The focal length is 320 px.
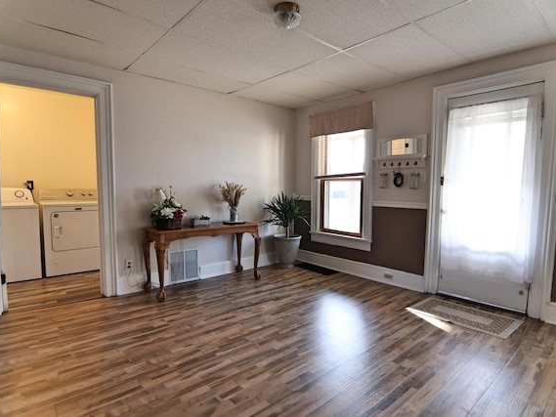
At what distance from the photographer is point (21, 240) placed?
12.4ft

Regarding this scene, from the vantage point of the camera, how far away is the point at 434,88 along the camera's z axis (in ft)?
11.3

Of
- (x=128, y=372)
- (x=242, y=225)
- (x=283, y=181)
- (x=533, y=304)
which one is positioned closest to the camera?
(x=128, y=372)

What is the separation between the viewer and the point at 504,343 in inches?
97.1

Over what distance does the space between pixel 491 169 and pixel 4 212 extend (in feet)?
17.4

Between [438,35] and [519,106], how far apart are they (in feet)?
3.49

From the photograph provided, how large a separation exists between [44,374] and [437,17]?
140 inches

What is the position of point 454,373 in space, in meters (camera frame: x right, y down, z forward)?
(1.13, 1.06, 2.07)

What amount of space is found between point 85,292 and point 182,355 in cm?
194

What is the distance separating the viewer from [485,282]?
10.6 feet

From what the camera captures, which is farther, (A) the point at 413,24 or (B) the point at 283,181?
(B) the point at 283,181

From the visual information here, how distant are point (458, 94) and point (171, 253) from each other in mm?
3601

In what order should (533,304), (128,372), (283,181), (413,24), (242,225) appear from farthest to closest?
(283,181) → (242,225) → (533,304) → (413,24) → (128,372)

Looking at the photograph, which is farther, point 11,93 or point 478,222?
point 11,93

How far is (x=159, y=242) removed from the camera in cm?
326

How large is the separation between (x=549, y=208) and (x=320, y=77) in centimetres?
248

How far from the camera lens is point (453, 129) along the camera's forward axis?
3310 millimetres

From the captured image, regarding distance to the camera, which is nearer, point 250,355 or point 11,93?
point 250,355

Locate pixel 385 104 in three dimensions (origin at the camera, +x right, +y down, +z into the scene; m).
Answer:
(1.30, -1.26, 3.88)

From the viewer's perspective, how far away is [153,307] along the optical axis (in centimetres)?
310

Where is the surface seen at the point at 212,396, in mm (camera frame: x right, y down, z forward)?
(-375, 1070, 1795)

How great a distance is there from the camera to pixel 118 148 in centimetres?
333

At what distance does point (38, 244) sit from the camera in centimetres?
391
